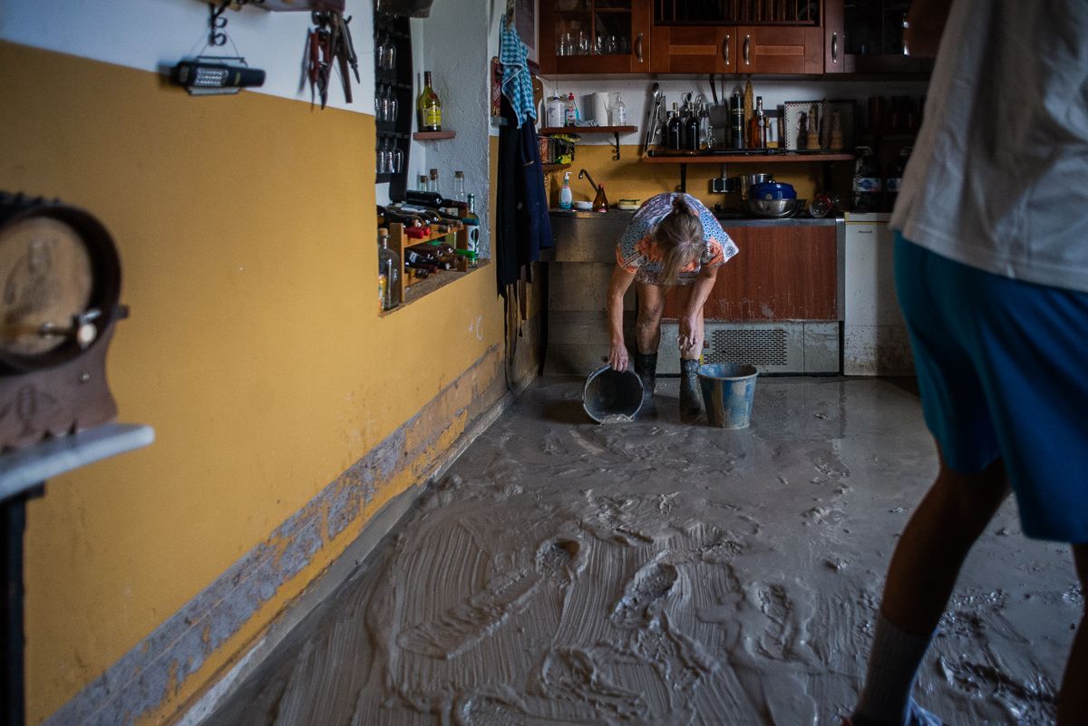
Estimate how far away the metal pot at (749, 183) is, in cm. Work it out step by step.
Endpoints: (738, 191), (771, 174)
Real size ≈ 22.4 cm
Apparent size = sqrt((771 - 738)^2 + (191 - 174)^2) = 37 px
Focal length ≈ 1010 px
Distance = focal length * real size / apparent size = 1010 * 22.4 / 37 = 611.5 cm
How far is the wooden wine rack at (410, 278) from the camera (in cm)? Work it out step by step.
Endpoints: (390, 222), (390, 310)
Real size ≈ 31.1 cm
Apparent size = 310 - 222 = 88 px
Distance = focal length * real size / apparent size = 1010 * 31.1 / 88 = 356.9 cm
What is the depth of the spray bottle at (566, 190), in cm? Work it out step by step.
Endpoints: (566, 171), (565, 210)
Real size ≈ 21.6 cm
Apparent size = sqrt((566 - 565)^2 + (210 - 171)^2) = 39 px
Distance = focal length * real size / apparent size = 1010 * 21.6 / 39 = 559.4 cm
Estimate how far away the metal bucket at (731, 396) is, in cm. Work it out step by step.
Endpoints: (728, 362), (728, 429)
Real size ≈ 28.0 cm
Apparent size = 429 - 362 = 67 px
Distance = focal length * real size / apparent size = 1010 * 28.0 / 67 = 422.1 cm
